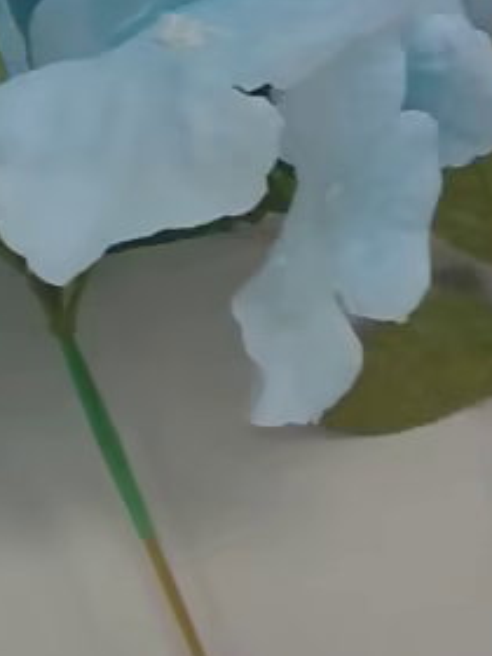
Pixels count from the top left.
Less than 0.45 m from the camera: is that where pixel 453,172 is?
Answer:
yes
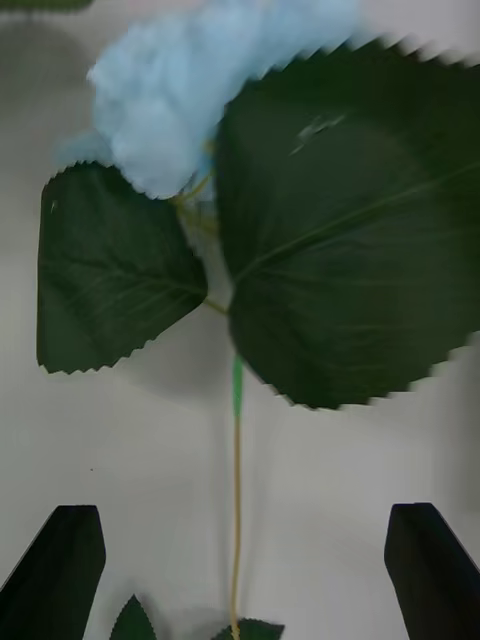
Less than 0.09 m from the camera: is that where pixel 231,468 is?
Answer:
no
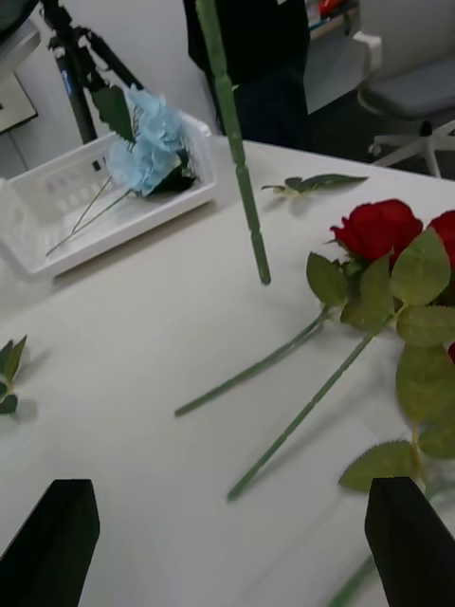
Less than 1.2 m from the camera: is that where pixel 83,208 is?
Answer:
yes
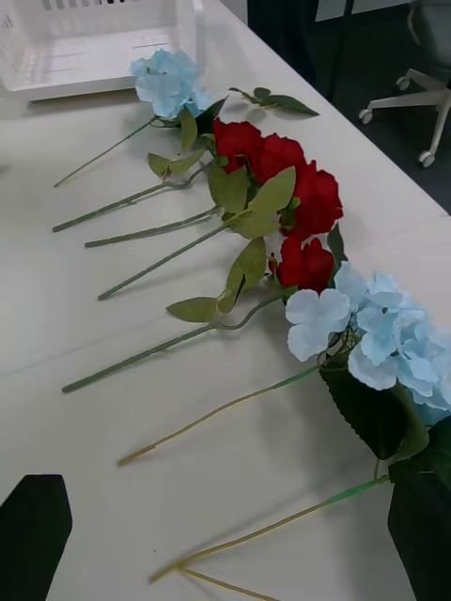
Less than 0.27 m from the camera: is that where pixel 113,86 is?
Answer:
no
